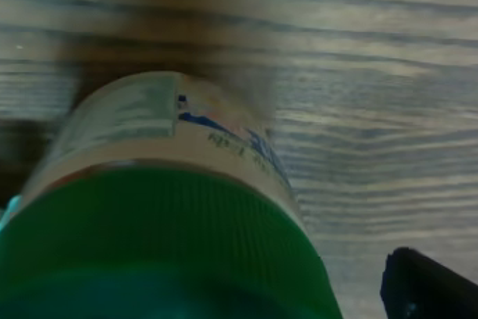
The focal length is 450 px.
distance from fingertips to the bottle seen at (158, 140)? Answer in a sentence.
The bottle seen at (158, 140) lies roughly 3.2 cm from the fingertips.
